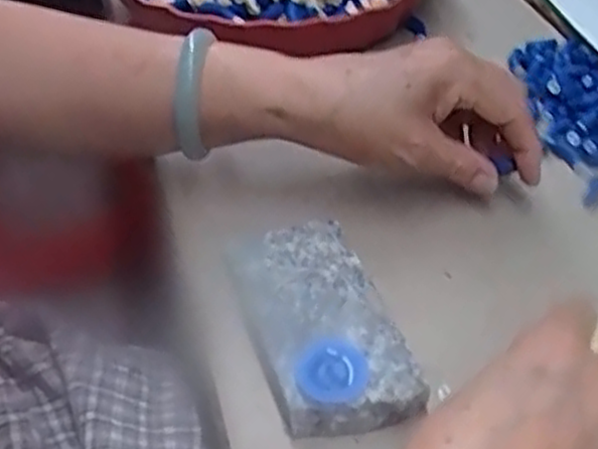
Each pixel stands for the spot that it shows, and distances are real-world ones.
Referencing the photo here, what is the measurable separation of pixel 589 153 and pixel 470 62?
11.6 centimetres

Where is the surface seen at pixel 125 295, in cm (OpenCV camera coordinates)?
(-9.9, 4.1, 46.6)

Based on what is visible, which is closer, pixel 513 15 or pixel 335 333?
pixel 335 333

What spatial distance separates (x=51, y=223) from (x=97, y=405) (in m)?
0.111

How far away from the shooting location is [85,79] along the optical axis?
16.30 inches

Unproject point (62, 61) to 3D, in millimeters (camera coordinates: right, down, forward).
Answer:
(-117, -81, 413)

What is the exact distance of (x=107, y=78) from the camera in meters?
0.411

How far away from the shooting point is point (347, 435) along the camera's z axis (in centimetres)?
34.5

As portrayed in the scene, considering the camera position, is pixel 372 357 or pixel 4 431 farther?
pixel 4 431

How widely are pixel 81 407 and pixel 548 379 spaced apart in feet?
0.819

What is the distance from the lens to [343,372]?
1.121 ft

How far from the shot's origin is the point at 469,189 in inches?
17.52

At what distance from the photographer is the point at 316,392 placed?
335 millimetres

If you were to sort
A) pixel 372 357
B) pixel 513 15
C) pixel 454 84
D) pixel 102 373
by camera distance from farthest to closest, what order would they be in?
pixel 513 15 > pixel 102 373 > pixel 454 84 > pixel 372 357

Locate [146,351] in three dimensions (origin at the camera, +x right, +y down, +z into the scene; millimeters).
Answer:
(-86, 72, 460)

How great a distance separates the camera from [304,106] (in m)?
0.395

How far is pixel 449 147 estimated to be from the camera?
0.406 m

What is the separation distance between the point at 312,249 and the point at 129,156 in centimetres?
12.6

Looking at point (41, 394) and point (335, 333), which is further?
point (41, 394)

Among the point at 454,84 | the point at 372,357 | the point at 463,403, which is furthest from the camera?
the point at 454,84

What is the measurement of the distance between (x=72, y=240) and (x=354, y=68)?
0.628 feet

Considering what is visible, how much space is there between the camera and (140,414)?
0.427m

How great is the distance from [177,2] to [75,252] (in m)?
0.175
